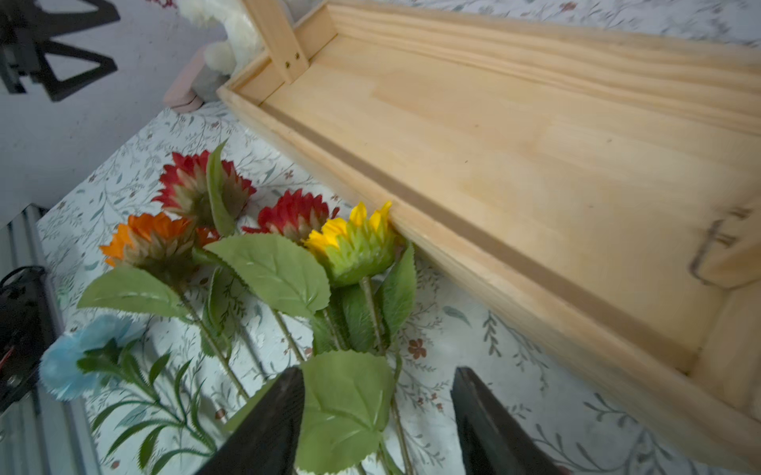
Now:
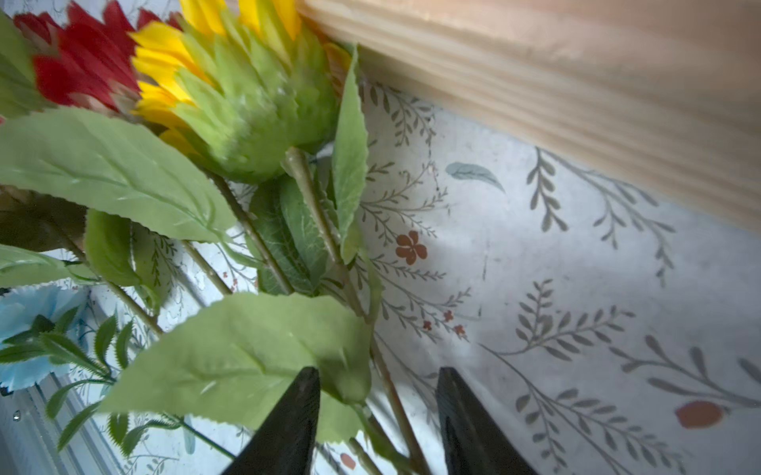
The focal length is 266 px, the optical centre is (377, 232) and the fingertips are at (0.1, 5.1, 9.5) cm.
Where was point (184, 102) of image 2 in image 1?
[333, 246]
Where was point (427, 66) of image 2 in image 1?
[441, 261]
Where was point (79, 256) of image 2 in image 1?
[184, 301]
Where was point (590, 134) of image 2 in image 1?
[507, 312]
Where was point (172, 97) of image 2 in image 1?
[326, 241]
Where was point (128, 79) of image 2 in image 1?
[294, 222]
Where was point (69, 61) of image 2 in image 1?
[274, 210]
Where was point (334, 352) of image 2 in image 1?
[375, 394]
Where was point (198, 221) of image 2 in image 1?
[301, 300]
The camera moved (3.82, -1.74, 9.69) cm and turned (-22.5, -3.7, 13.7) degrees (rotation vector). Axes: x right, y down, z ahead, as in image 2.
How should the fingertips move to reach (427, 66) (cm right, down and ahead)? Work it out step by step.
Match in image 1: (441, 261)
Lens distortion: small, but non-square pixels can throw off triangulation
Depth ≈ 9.0 cm
Right of the camera ≈ 1.7 cm
Down from the camera ≈ -5.3 cm
Offset = (right, down, depth) − fingertips = (1.7, -5.3, 9.0) − (0.1, 5.1, 9.5) = (1.6, -10.4, -0.5) cm
Between the fingers? no
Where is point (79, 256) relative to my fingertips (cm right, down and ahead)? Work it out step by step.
Match in image 1: (184, 301)
Lens distortion: small
With the camera's turn undone = (184, 301) rotated by (22.5, 3.7, -13.7) degrees = (226, 233)
Parallax in x = 226 − 79 = 147 px
Pixels from centre = 226 − 377 = -151 px
Depth = (focal length × move right − pixels from centre × move ahead) ÷ parallax = (266 × 3.82 − (-151) × 9.69) ÷ 147 = (1016.12 − (-1463.19)) ÷ 147 = 2479.31 ÷ 147 = 16.9 cm
Right of the camera = (x − centre x) × depth ÷ focal length = (79 − 377) × 16.9 ÷ 266 = -18.9 cm
Down from the camera = (y − centre y) × depth ÷ focal length = (256 − 232) × 16.9 ÷ 266 = 1.5 cm
Offset = (right, down, depth) − fingertips = (-18.9, 1.5, 16.9) − (0.1, 5.1, 9.5) = (-19.0, -3.6, 7.4) cm
Between the fingers? no
